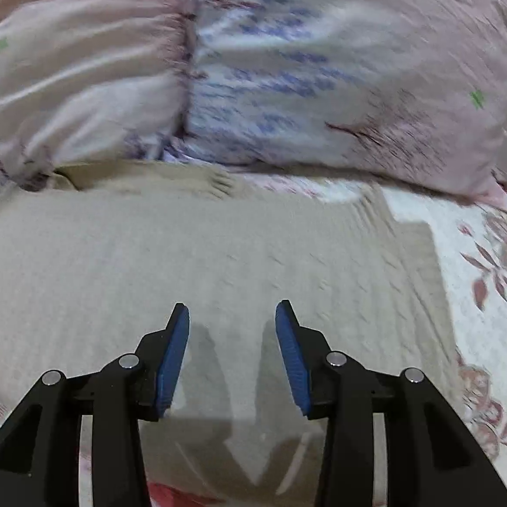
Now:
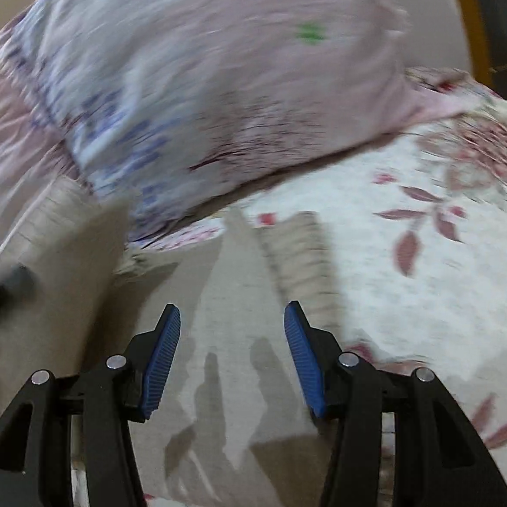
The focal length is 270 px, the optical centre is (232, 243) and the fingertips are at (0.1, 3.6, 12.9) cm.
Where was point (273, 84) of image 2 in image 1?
[438, 111]
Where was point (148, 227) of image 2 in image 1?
[235, 154]
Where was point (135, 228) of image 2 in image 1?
[223, 148]
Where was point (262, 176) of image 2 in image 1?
[368, 171]
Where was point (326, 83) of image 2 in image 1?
[466, 137]
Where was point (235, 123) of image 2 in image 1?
[391, 117]
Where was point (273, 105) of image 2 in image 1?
[427, 125]
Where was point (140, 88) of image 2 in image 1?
[340, 27]
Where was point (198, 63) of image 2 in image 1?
[401, 51]
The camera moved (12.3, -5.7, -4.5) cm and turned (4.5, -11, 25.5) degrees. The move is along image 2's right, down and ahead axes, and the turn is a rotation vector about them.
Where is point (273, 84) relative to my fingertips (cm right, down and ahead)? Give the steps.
Match in image 1: (438, 111)
Lens distortion: too large to triangulate
Depth by eye ≈ 20.4 cm
Right of the camera ≈ 3.6 cm
Down from the camera ≈ -13.9 cm
From the fingertips = (right, down, depth) − fingertips = (3.6, -13.9, 20.4) − (0.1, 3.6, 12.9) = (3.5, -17.5, 7.5) cm
Would closing now pinch that exact spot? no
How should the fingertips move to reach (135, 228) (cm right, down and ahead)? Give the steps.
Match in image 1: (223, 148)
Lens distortion: small
With the camera's turn undone = (223, 148) rotated by (-4.5, 11, -25.5) degrees = (238, 172)
Disparity in x = 238 − 135 = 103 px
Pixels from centre = 238 − 232 = 6 px
Depth = (focal length × move right − pixels from centre × move ahead) / disparity = (270 × 12.3 − 6 × (-4.5)) / 103 = (3321 − (-27)) / 103 = 3348 / 103 = 32.5 cm
Right of the camera ≈ -12.2 cm
Down from the camera ≈ -1.9 cm
From the fingertips = (right, down, depth) − fingertips = (-12.2, -1.9, 32.5) − (0.1, 3.6, 12.9) = (-12.3, -5.5, 19.6) cm
Would closing now pinch that exact spot? no
